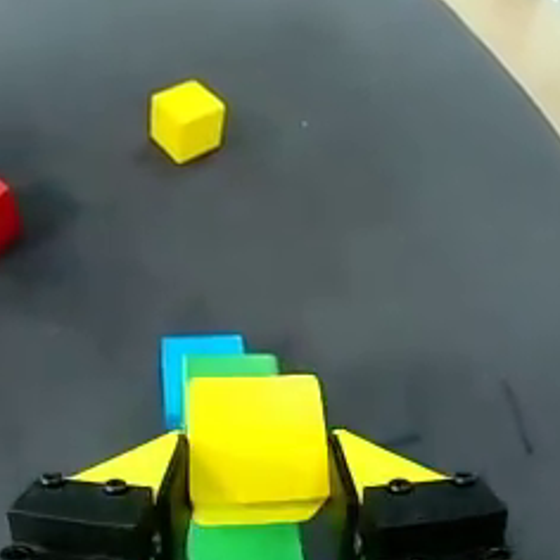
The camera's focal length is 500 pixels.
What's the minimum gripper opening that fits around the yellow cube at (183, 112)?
approximately 42mm
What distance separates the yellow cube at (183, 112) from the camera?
approximately 258mm
